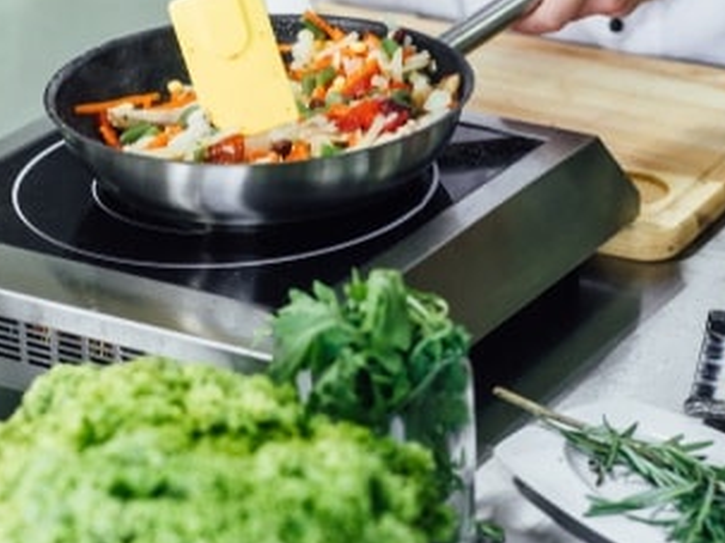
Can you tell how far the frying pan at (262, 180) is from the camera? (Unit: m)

1.98

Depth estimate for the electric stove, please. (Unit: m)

1.99

